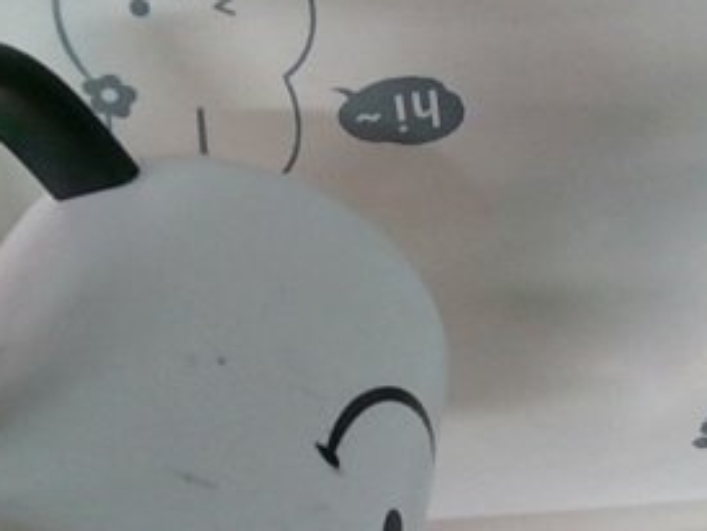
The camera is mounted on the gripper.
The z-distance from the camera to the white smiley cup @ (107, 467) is 12.0 cm.
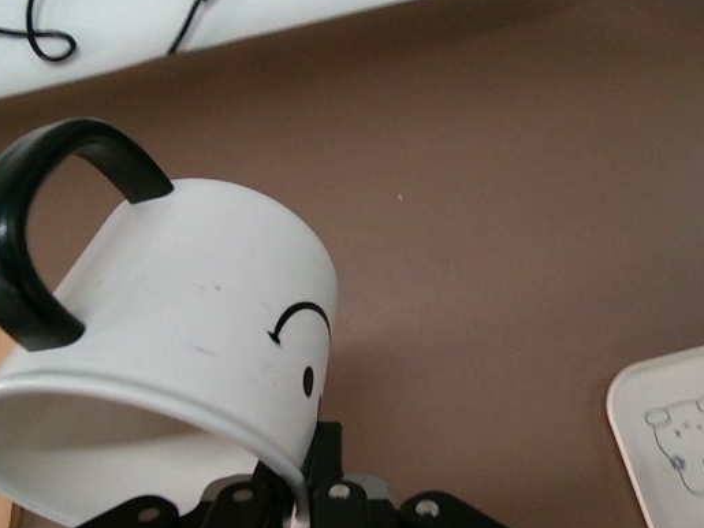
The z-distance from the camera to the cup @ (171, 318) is 12.1 cm.
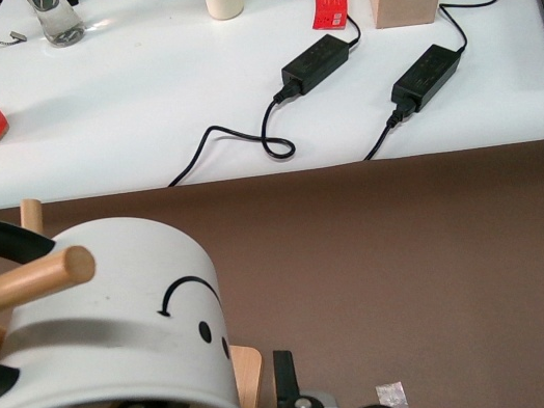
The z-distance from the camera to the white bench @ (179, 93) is 64.3 cm.
